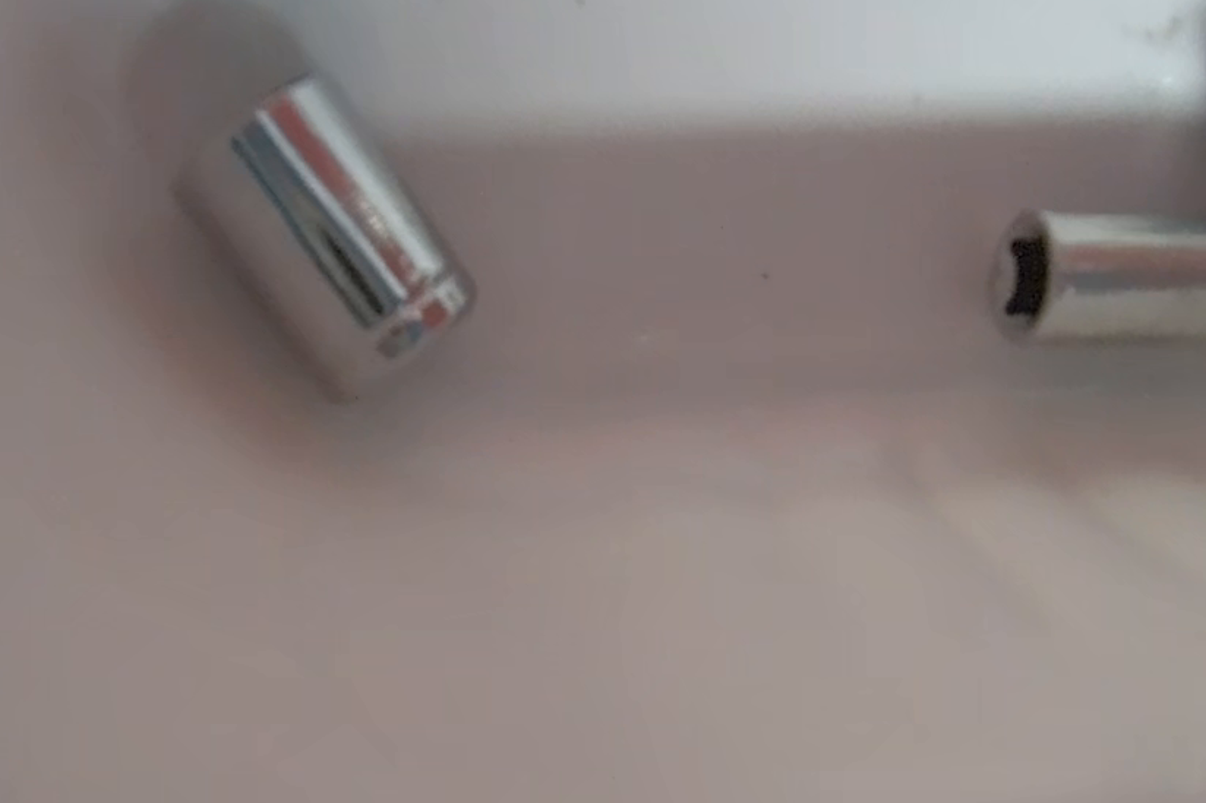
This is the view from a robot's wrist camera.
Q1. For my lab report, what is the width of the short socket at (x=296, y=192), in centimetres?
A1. 1.4 centimeters.

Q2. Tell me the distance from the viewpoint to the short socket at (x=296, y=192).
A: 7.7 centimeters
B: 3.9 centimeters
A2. A

